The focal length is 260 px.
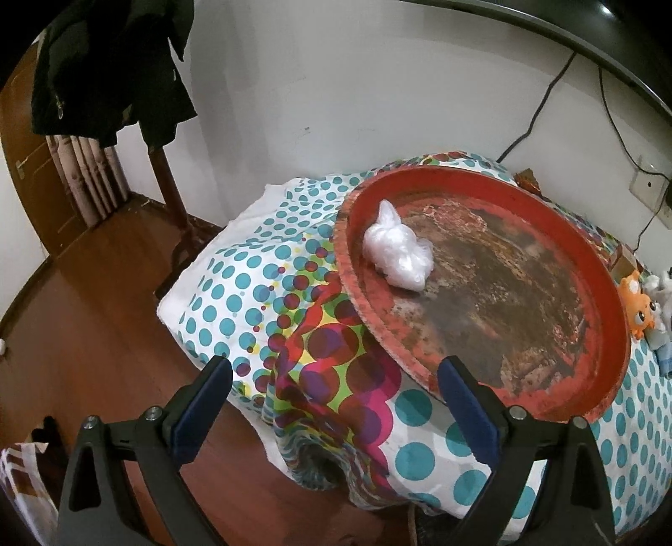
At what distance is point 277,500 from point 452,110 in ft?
3.38

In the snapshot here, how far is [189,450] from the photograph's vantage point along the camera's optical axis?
0.06m

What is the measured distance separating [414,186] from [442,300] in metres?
0.17

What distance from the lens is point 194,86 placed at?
61.0cm

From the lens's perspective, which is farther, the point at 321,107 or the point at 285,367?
the point at 321,107

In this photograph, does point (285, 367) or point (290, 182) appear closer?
point (285, 367)

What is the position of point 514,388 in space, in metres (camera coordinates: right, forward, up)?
(0.132, 0.144, -0.075)

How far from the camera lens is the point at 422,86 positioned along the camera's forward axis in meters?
0.36

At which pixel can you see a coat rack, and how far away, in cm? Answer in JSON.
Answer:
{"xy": [164, 176], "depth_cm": 67.8}

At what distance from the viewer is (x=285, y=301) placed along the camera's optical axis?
0.36m

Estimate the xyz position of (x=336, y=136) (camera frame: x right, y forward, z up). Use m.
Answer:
(0.004, 0.544, 0.355)

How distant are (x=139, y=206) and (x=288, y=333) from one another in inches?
84.05

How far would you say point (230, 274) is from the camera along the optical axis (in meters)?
0.37

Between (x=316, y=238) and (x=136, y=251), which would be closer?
(x=316, y=238)

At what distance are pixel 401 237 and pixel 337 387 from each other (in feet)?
0.39

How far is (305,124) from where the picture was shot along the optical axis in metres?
0.56

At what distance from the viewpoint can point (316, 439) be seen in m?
0.25

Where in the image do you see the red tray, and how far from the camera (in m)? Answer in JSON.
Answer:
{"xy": [526, 205], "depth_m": 0.278}

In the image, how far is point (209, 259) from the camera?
419mm

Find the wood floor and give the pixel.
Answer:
[84, 315]
